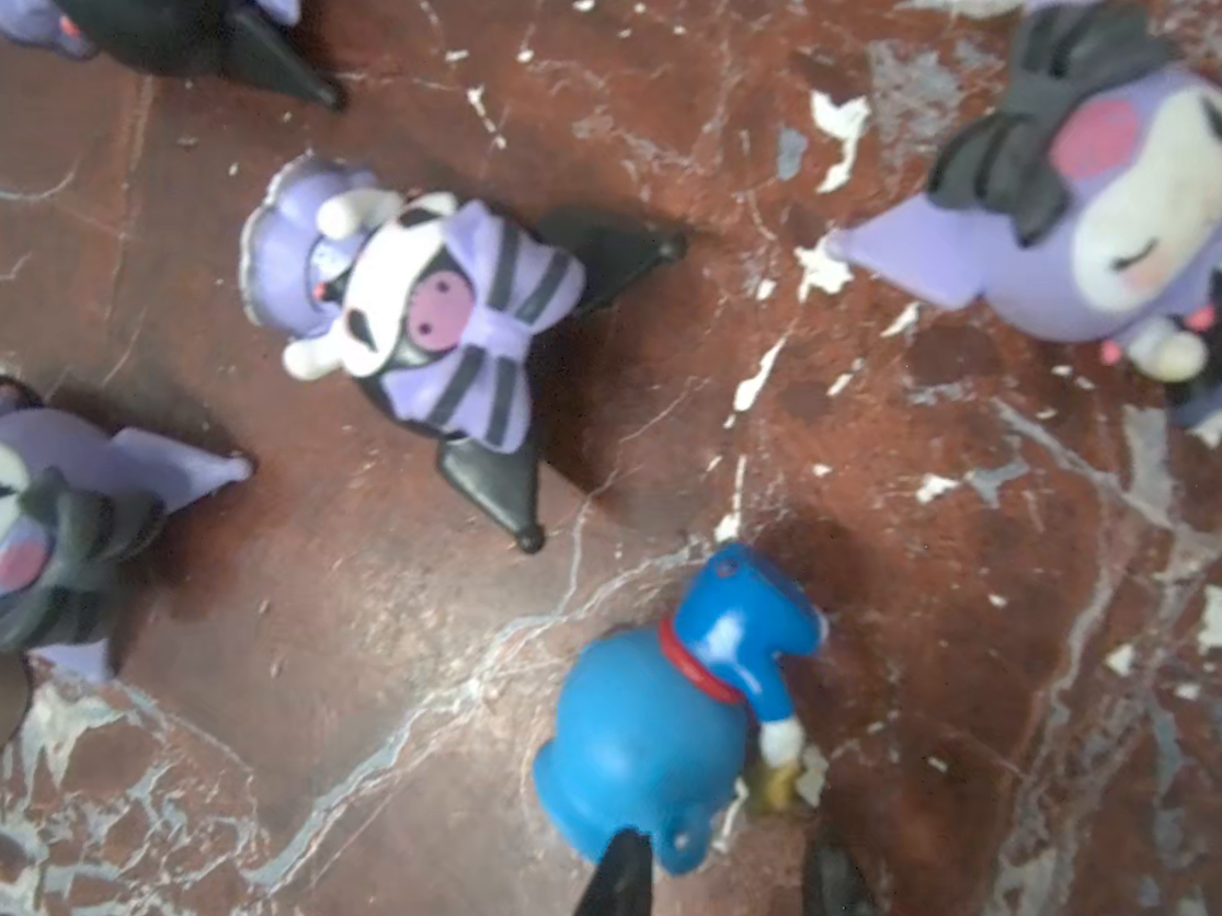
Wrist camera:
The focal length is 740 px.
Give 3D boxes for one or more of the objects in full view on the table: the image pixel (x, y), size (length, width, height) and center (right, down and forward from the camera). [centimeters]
purple and black figurine: [437, 306]; [6.2, 5.0, 3.5]; [-2.6, -2.4, 12.8] cm

